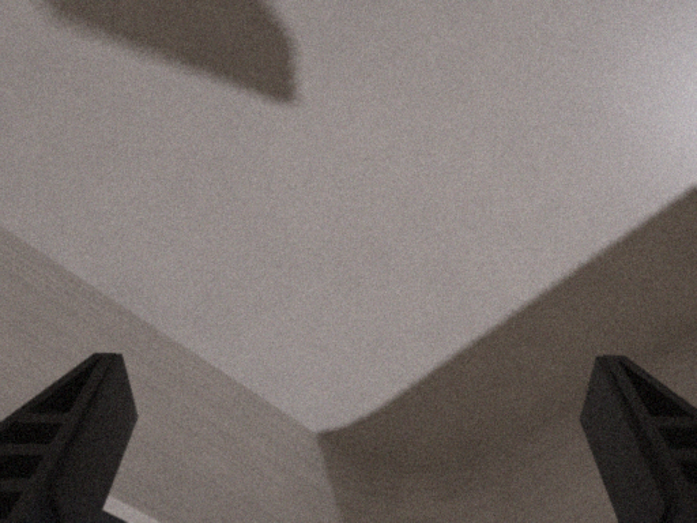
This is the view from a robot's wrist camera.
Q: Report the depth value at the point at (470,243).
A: Around 196 mm
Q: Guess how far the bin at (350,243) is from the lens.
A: Around 197 mm
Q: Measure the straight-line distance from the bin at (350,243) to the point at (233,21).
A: Around 71 mm
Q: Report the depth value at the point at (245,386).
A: Around 231 mm
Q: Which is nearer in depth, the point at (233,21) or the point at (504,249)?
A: The point at (233,21)
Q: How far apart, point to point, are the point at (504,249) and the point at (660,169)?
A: Around 48 mm
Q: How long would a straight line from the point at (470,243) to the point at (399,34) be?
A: Around 66 mm
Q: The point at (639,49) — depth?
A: Around 164 mm
